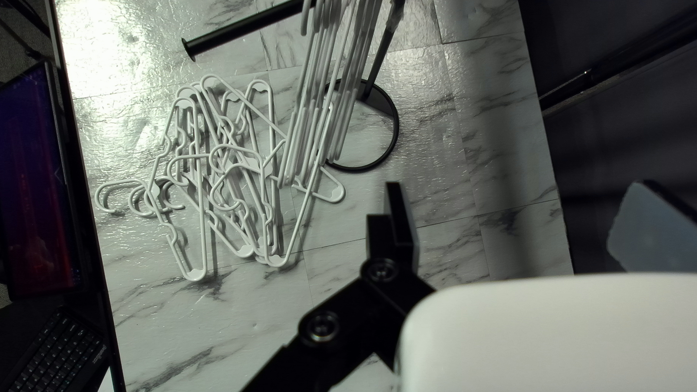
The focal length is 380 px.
Does the spot at <475, 27> sit beyond the 110 centimetres mark from the camera?
1: Yes
2: No
2

Find the distance between the spot at <283, 128> and the camera.
1: 14.3 centimetres
2: 30.3 centimetres
3: 6.7 centimetres
4: 64.5 centimetres
4

If I drew a straight line from the spot at <319, 365> to the spot at <71, 186>, how long would it be?
1: 135.5 centimetres
2: 66.4 centimetres
2

